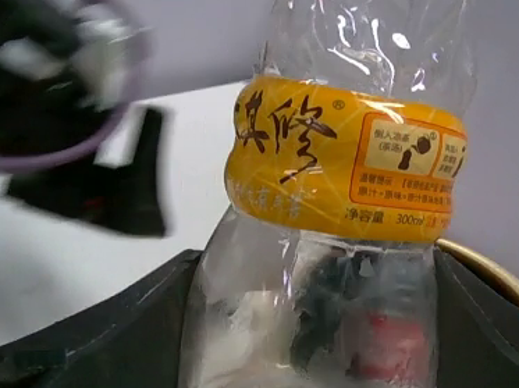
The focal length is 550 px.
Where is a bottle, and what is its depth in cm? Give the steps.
Location: (347, 280)
Opposite edges: (227, 160), (452, 191)
Apparent size = √((452 - 227)² + (191 - 160)²) = 227 px
Physical size ≈ 5.0 cm
Distance = focal length · physical size / apparent size = 550 · 5.0 / 227 = 12.1 cm
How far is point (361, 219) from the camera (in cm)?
11.2
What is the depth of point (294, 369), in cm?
11.8
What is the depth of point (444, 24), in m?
0.122
